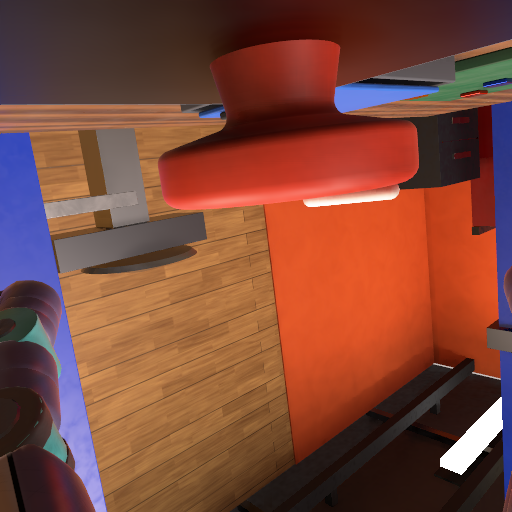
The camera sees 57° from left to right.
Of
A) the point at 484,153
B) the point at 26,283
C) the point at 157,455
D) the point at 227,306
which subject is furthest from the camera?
the point at 227,306

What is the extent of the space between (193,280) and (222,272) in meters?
0.35

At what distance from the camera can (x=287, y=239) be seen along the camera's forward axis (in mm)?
5268

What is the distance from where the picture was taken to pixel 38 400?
80mm

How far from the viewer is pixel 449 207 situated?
697.1 centimetres

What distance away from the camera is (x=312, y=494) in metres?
4.75

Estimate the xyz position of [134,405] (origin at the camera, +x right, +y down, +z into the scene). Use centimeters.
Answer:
(-106.8, 131.4, 412.1)

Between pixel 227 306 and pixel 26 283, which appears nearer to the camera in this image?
pixel 26 283

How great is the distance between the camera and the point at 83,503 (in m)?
0.07

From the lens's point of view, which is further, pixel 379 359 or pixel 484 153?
pixel 379 359

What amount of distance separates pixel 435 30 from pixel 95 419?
4.25 metres

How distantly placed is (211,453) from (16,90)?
5.04m

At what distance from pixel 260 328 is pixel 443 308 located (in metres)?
3.71

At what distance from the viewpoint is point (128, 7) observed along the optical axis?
77 mm

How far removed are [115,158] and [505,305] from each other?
2.73 metres

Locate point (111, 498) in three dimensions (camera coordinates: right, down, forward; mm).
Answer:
(-1239, 2079, 4020)

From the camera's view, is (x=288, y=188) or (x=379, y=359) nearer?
(x=288, y=188)

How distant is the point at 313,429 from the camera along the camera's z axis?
5.74 metres

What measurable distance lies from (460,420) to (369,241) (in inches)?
105.89

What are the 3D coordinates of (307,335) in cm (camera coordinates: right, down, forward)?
(61.3, 94.6, 557.8)

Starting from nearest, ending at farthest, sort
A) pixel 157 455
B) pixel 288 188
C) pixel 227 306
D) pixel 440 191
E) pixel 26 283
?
pixel 288 188, pixel 26 283, pixel 157 455, pixel 227 306, pixel 440 191

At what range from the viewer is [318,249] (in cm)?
563.2

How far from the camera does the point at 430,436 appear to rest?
5.93m
